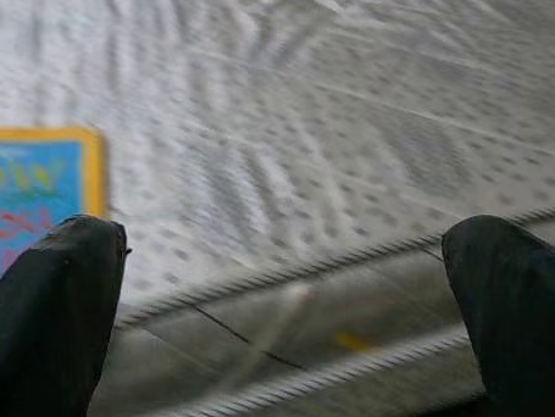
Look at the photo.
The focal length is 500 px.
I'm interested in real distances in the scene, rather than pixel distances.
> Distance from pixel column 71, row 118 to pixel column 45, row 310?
355 mm
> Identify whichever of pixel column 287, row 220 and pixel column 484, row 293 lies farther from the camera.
pixel column 287, row 220
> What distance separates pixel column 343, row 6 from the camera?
539 mm
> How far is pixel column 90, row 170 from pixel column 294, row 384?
195 mm
